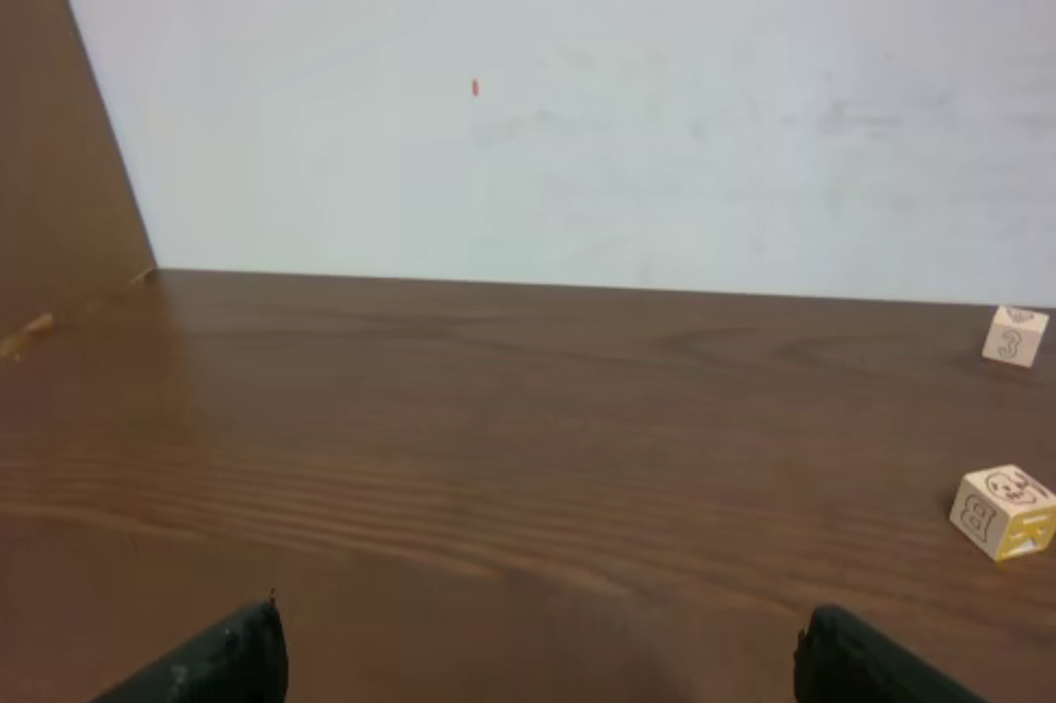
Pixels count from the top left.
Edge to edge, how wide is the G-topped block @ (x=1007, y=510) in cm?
4.7
